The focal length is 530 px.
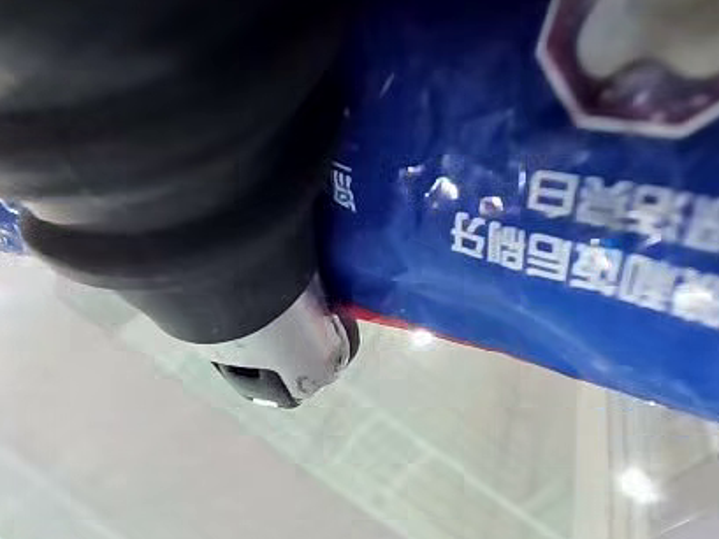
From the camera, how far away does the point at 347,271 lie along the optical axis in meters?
0.08

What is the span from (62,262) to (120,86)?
1.24 inches

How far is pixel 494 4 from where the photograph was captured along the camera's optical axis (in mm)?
60

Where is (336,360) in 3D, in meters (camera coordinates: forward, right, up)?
(0.110, -0.005, -0.019)

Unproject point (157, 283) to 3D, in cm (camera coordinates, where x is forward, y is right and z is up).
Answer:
(7.2, -2.8, -0.2)

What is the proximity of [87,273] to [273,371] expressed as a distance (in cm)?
4.6

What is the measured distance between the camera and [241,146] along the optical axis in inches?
2.48

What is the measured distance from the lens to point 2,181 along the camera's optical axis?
5.9cm

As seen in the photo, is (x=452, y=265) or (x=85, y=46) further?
(x=452, y=265)

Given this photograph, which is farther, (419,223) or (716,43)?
(419,223)

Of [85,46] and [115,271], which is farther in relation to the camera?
[115,271]

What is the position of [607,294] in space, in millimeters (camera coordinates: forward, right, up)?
(61, 28, -3)

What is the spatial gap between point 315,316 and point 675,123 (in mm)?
59

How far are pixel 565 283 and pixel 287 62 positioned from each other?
0.04 m

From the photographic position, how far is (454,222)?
0.07 metres

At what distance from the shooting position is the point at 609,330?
63mm

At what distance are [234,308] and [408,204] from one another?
0.103ft

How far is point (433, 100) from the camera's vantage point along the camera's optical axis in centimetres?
6.5

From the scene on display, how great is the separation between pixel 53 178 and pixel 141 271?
17 mm

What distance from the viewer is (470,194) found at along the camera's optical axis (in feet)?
0.21

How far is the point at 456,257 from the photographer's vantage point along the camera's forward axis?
2.75 inches
